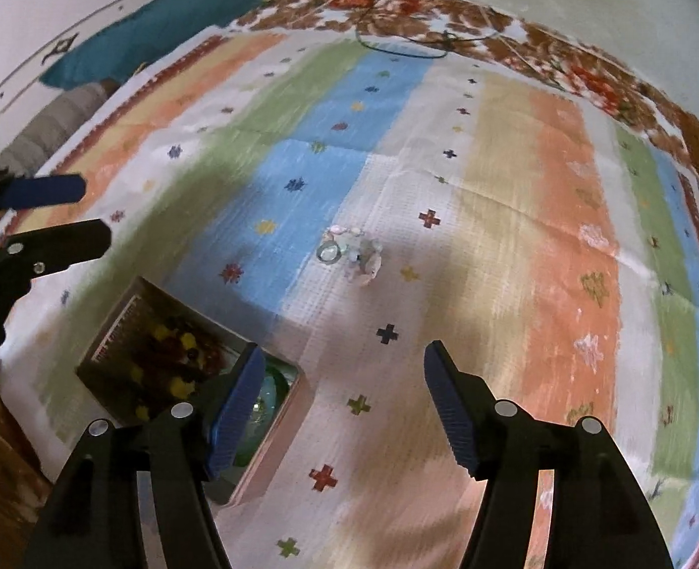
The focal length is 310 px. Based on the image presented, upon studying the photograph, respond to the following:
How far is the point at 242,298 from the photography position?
0.819 feet

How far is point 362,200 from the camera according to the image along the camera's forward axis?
0.29 m

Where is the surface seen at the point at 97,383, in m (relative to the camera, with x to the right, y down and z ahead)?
(-0.176, 0.071, 0.155)

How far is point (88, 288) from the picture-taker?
0.801 ft

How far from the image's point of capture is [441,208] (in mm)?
284

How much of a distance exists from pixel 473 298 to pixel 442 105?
303 millimetres

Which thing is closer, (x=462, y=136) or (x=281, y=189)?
(x=281, y=189)

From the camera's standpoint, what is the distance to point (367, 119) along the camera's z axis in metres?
0.36

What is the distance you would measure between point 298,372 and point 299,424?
0.199 feet

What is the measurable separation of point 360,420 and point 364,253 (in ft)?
0.45

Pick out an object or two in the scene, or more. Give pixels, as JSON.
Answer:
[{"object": "teal pillow", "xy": [149, 29]}]

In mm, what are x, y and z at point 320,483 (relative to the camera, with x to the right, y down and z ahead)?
(-19, 133, 176)

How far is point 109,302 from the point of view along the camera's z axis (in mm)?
238

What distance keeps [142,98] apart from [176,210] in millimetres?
422

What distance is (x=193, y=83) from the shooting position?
1.498ft

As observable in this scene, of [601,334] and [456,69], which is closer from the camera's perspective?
[601,334]

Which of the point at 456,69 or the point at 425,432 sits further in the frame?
the point at 456,69

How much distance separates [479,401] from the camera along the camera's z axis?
0.261 feet
